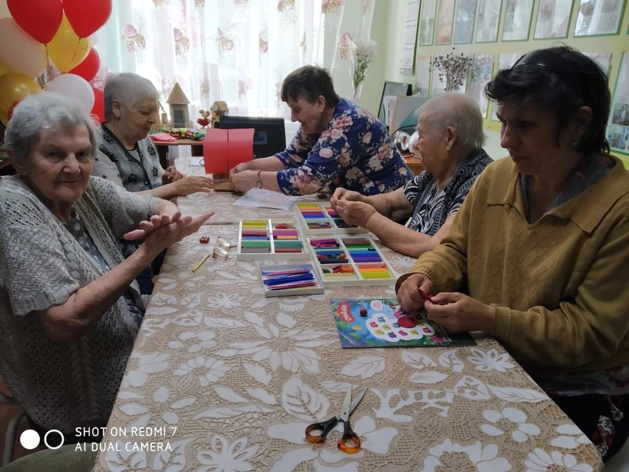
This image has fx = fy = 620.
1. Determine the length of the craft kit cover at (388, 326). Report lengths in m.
My estimate is 0.317 m.
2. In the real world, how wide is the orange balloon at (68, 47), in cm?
Probably around 24.9 cm.
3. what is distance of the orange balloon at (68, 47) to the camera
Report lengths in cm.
Maybe 270.3 cm.
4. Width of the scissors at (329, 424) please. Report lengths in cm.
About 7.1 cm across.
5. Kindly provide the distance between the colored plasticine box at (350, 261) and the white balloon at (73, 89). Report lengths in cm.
I get 162.3 cm.
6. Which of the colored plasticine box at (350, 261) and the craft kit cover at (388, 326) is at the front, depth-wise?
Should be the craft kit cover.
